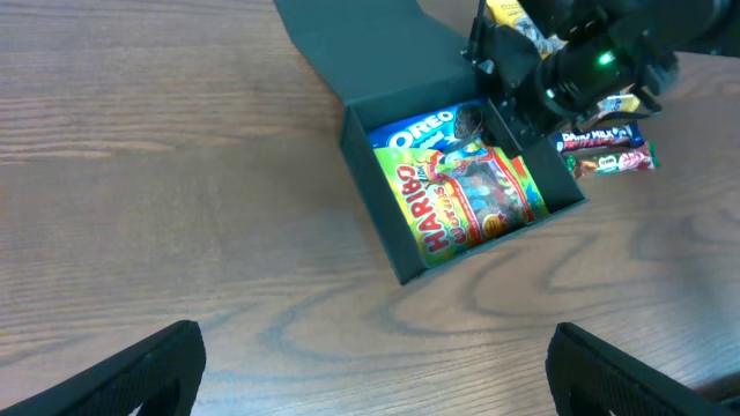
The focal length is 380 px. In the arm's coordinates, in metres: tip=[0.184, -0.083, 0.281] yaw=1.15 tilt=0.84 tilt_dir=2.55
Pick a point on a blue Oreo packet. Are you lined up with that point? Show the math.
Blue Oreo packet: pixel (417, 131)
Spot straight below the gripper: (314, 351)
Offset right in the picture ≈ 0.101 m
Offset up in the picture ≈ 0.237 m
Picture right, in the arm's axes = (cos(yaw), sin(yaw)) = (cos(1.15), sin(1.15)) = (0.408, 0.913)
Picture up, in the arm's axes = (-sin(yaw), cos(yaw)) = (-0.913, 0.408)
Move = offset right × picture right + offset up × picture up = 0.101 × (0.408, 0.913) + 0.237 × (-0.913, 0.408) = (-0.175, 0.189) m
New position = tip + move = (0.184, -0.083) + (-0.175, 0.189) = (0.009, 0.106) m
Distance to move = √((-0.175)² + 0.189²) = 0.258 m
Lined up (within 0.02 m)? 0.258 ≥ 0.02, so no
